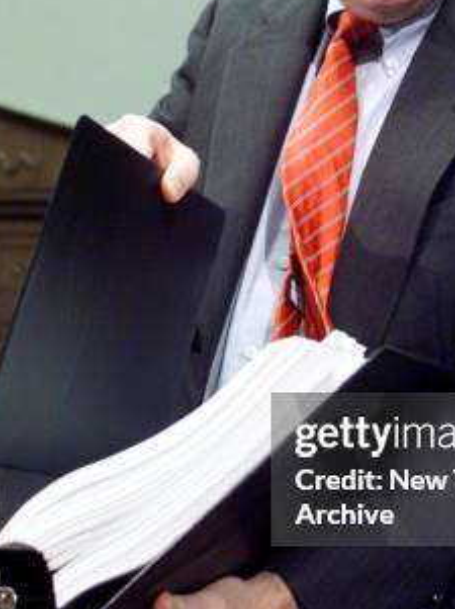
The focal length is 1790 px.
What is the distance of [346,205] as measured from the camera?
1.54 metres

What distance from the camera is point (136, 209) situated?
1.38m

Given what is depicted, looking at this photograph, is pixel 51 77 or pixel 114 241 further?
pixel 51 77

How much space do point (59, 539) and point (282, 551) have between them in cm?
21

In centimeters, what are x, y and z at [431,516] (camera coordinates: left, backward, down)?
(-16, -136, 16)

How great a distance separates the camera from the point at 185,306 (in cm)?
144

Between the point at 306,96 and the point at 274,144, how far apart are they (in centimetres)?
7

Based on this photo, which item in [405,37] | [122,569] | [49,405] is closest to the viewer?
[122,569]

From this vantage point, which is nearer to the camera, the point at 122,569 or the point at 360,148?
the point at 122,569

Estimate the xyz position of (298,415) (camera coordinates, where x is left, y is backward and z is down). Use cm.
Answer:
(-4, -110, 7)

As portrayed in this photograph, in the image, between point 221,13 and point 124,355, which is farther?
point 221,13

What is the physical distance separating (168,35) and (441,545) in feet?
19.1

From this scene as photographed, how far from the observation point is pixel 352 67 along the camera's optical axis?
162cm

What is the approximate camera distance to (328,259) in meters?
1.53

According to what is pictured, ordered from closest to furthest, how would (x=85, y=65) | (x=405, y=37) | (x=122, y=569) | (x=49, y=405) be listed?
(x=122, y=569) → (x=49, y=405) → (x=405, y=37) → (x=85, y=65)

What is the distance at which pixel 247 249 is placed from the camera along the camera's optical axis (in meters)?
1.60

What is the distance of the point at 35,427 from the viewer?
1348 millimetres

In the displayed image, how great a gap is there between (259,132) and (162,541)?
0.61m

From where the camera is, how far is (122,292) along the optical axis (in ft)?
4.54

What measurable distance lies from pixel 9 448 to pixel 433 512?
1.06 ft

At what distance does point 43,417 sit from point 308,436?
1.03 ft

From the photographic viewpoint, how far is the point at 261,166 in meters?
1.61

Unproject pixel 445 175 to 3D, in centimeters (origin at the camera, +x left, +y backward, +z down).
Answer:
(-19, -152, -11)
